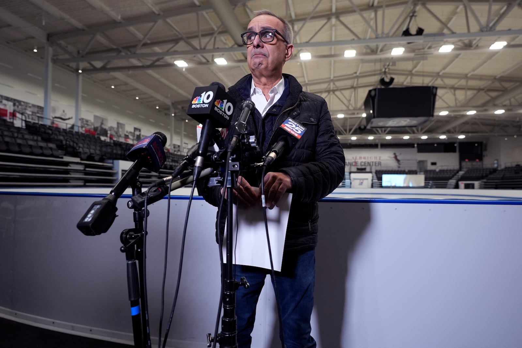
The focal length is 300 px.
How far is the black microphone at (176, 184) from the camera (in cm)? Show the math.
Edge pixels: (129, 208), (210, 167)
Actual span across the line of sight ≈ 20.2 cm
Apparent span = √((210 - 129)² + (208 - 167)²) = 91 px
Depth = focal length × actual span / apparent span = 300 × 20.2 / 91 = 66.6 cm
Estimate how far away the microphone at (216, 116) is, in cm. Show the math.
Edge pixels: (220, 86), (197, 156)
Actual span across the line of sight ≈ 15.4 cm
Apparent span = √((220 - 197)² + (156 - 86)²) = 74 px
Depth = focal length × actual span / apparent span = 300 × 15.4 / 74 = 62.4 cm
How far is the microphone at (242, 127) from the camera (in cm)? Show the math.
Edge pixels: (250, 100), (251, 145)
Actual span across the line of sight ≈ 9.7 cm
Apparent span = √((251 - 250)² + (145 - 100)²) = 45 px
Depth = focal length × actual span / apparent span = 300 × 9.7 / 45 = 64.7 cm
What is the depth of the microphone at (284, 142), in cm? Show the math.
Edge pixels: (300, 122), (263, 165)
Actual span across the line of sight ≈ 14.0 cm
Apparent span = √((300 - 263)² + (165 - 122)²) = 57 px
Depth = focal length × actual span / apparent span = 300 × 14.0 / 57 = 73.7 cm
